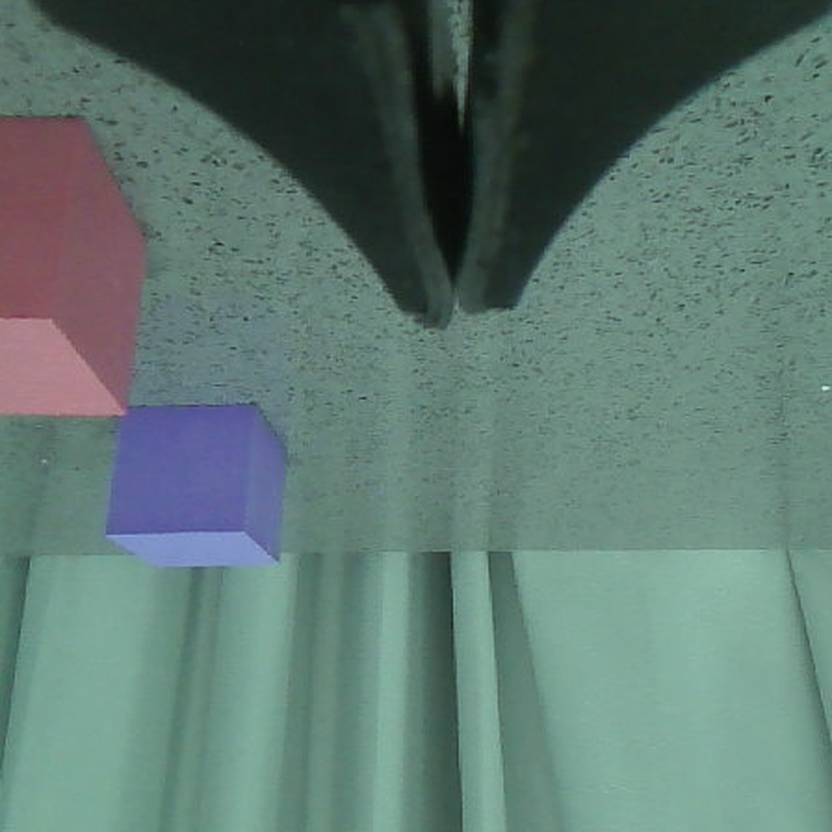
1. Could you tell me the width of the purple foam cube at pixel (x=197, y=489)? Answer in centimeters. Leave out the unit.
8.1
